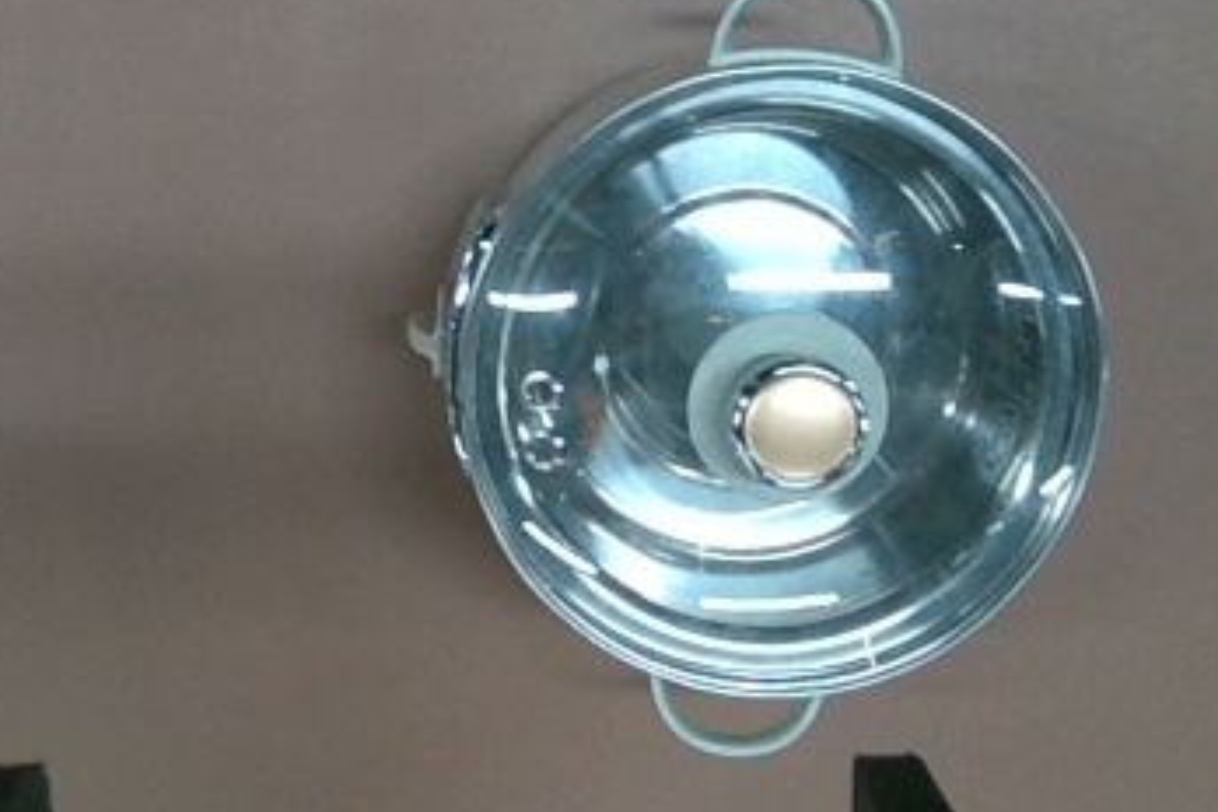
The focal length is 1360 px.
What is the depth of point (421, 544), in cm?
65.0
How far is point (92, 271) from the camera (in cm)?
63.5
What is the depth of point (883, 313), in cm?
59.3
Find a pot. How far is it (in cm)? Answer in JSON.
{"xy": [764, 337], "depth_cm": 47.0}
